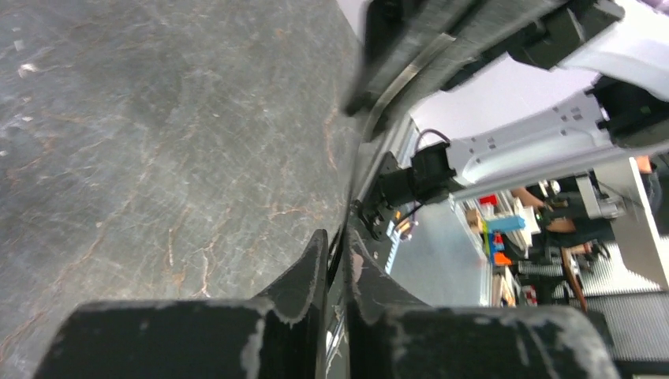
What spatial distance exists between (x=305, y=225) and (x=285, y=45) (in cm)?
28.2

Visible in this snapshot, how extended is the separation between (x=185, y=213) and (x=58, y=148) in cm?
10.9

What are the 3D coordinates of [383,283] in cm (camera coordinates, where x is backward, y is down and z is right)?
(-8.4, 2.3, 1.1)

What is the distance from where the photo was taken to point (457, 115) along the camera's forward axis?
0.821m

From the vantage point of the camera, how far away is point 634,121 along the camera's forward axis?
0.380m

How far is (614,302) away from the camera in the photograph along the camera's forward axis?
2740 millimetres

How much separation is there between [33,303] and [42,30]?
21.1 centimetres

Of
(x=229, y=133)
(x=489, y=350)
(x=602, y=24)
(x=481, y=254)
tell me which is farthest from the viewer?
(x=481, y=254)

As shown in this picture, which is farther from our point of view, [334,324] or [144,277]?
[144,277]

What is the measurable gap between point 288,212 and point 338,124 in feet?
0.705

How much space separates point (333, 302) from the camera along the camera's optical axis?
0.072 metres

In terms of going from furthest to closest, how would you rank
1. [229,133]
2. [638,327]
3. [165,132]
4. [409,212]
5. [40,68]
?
[638,327] → [409,212] → [229,133] → [165,132] → [40,68]

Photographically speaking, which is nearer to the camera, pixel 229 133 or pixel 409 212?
pixel 229 133

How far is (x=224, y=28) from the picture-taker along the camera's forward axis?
1.407 ft

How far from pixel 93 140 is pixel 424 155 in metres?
0.437

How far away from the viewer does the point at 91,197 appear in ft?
0.873

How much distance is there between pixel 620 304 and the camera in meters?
2.721

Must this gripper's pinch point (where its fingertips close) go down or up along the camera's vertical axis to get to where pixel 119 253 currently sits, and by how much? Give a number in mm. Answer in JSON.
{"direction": "down", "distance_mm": 31}

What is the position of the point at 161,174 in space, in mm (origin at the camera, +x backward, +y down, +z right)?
(-315, -15, -166)

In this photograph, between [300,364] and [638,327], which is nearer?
[300,364]

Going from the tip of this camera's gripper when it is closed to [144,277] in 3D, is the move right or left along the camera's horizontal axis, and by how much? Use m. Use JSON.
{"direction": "left", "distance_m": 0.160}

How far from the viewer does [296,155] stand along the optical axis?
474 mm

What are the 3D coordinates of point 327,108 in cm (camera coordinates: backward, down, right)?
(-57.0, -13.7, -2.0)

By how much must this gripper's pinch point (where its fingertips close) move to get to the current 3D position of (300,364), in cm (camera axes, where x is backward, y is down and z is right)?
(9.9, 0.7, -0.4)

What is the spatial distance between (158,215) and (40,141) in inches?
3.90

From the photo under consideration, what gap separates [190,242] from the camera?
0.320 m

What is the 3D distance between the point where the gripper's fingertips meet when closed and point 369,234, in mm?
416
